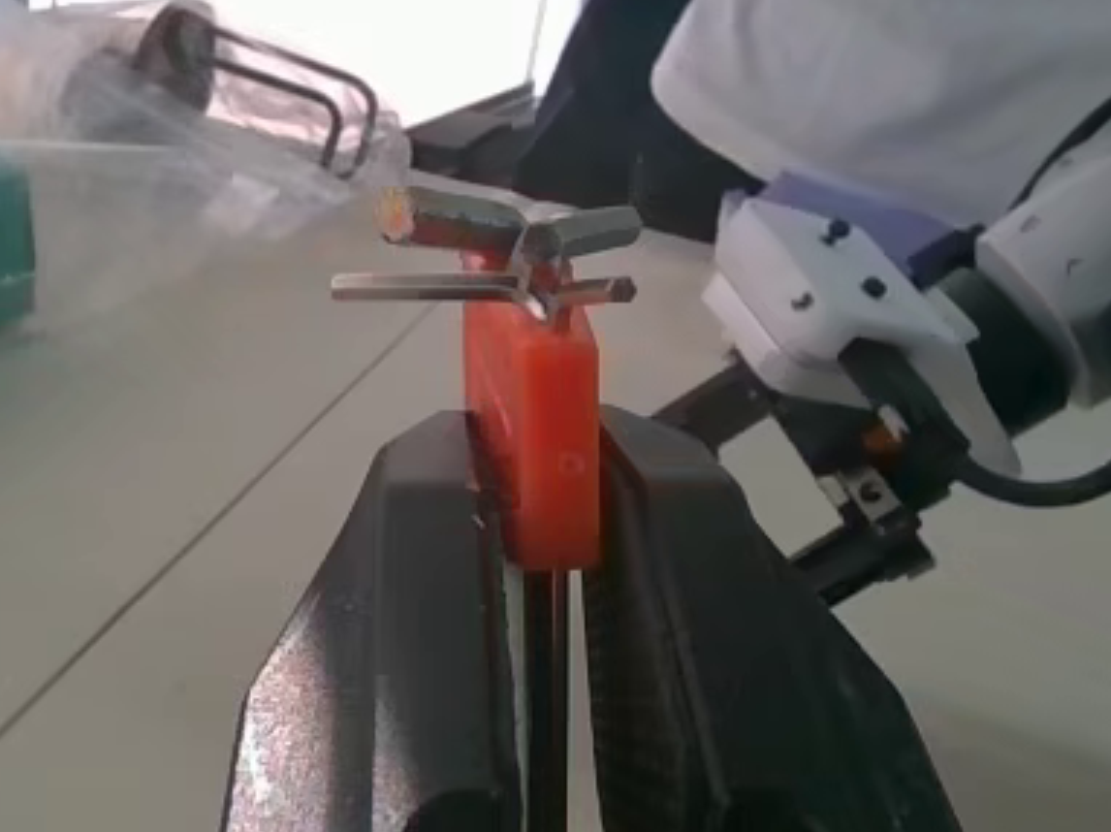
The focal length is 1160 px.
Length of the small red-orange clip block @ column 530, row 376? Tell me briefly.
Maybe 1.8 cm.
From where this photo was taken, how far away is the small red-orange clip block @ column 530, row 376? Tell me briefly.
It's roughly 8.2 cm from the lens.
